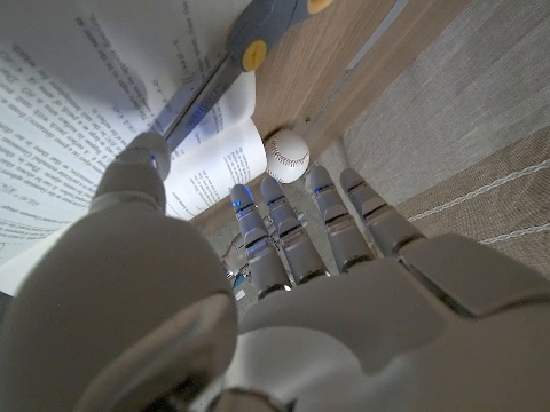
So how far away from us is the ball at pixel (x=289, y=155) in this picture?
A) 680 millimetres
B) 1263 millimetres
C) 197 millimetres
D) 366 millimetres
D)
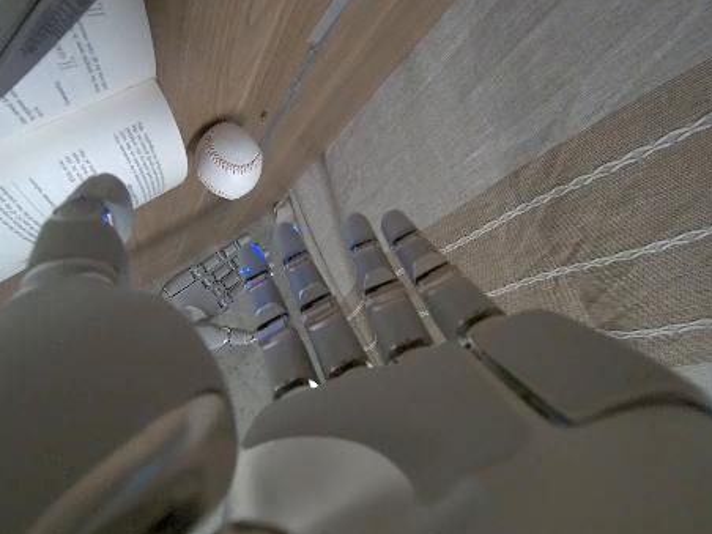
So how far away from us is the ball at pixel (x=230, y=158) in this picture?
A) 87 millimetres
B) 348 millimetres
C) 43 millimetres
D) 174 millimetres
B)
